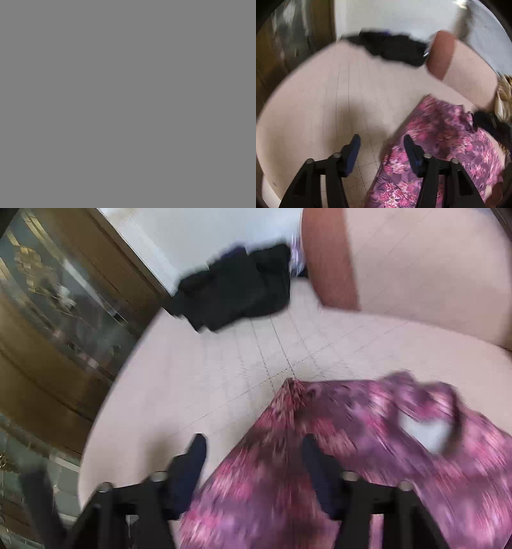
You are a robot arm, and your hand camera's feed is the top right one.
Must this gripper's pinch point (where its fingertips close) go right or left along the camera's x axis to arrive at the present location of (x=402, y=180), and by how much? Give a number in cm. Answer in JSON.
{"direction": "right", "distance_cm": 3.5}

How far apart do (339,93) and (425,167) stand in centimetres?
26.3

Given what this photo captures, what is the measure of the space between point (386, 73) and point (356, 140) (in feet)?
0.924

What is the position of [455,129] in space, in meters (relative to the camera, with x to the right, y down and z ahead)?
(0.194, 0.052, 0.214)

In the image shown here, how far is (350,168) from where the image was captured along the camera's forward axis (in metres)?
0.069

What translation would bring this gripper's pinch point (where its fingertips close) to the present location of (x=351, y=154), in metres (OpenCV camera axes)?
(-0.029, 0.005, -0.053)

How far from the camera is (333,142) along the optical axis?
18.2 centimetres

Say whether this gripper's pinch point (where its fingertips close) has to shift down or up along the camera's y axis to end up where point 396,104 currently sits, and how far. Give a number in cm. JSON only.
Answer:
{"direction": "up", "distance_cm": 5.0}

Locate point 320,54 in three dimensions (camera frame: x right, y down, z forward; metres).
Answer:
(-0.340, -0.296, 0.384)

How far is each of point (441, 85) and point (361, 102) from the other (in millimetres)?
326

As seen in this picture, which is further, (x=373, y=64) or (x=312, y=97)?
(x=373, y=64)

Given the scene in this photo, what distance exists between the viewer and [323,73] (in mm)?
295

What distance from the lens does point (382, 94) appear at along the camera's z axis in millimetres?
271

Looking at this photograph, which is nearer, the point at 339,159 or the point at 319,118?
the point at 339,159

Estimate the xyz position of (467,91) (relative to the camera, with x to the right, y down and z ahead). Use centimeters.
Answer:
(39.1, -8.9, 33.0)

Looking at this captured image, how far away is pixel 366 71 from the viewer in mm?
318

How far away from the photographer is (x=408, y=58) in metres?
0.336

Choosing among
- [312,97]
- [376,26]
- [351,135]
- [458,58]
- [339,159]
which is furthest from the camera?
[376,26]

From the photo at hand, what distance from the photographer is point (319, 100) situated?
233mm

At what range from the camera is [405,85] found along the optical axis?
1.007 ft

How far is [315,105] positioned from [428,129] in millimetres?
296

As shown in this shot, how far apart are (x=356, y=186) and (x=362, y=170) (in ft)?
0.121

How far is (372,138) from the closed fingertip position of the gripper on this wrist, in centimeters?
7.9

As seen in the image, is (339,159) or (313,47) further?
(313,47)

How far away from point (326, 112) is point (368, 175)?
0.175 metres

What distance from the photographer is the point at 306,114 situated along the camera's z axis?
0.670 feet

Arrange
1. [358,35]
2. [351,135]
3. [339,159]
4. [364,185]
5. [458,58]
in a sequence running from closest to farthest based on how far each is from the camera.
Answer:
[339,159]
[364,185]
[351,135]
[458,58]
[358,35]
